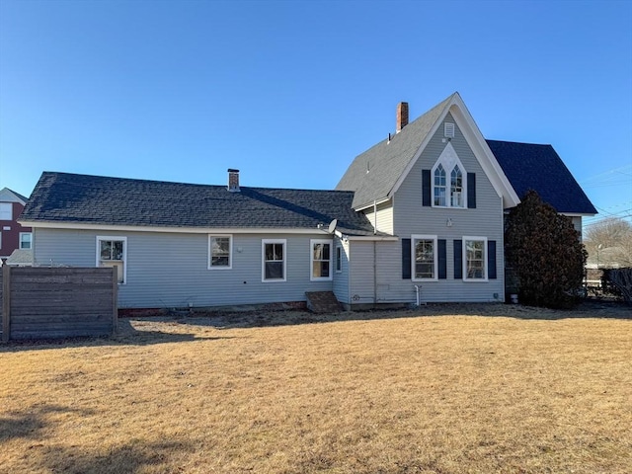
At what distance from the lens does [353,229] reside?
1716 cm

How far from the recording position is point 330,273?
1745 cm

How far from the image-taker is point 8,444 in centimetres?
421

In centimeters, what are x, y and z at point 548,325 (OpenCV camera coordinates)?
(635, 241, 1200)

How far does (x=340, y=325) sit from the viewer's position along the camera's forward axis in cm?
1244

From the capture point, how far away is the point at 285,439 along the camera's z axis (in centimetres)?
425

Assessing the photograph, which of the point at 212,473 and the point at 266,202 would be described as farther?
the point at 266,202

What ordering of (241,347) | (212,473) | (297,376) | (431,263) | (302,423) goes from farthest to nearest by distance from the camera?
(431,263), (241,347), (297,376), (302,423), (212,473)

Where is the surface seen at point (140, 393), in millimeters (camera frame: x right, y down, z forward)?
(-2315, 2067, 5801)

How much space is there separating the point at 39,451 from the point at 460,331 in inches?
364

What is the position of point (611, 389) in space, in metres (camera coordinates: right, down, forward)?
(3.98, 2.05, 5.91)

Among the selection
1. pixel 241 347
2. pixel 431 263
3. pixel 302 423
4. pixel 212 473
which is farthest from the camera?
pixel 431 263

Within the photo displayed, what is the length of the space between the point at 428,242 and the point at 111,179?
1273 centimetres

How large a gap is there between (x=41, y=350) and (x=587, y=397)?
9623mm

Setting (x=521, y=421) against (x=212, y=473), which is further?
(x=521, y=421)

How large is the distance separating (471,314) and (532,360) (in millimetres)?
6973

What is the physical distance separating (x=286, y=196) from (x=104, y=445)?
1577 centimetres

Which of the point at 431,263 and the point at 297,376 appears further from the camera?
the point at 431,263

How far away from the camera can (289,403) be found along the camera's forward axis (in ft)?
17.4

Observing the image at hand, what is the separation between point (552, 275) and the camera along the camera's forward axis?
646 inches

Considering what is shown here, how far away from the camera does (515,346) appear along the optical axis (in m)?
8.98

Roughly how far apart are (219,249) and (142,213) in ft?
9.90

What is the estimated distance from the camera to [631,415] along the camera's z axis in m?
4.95
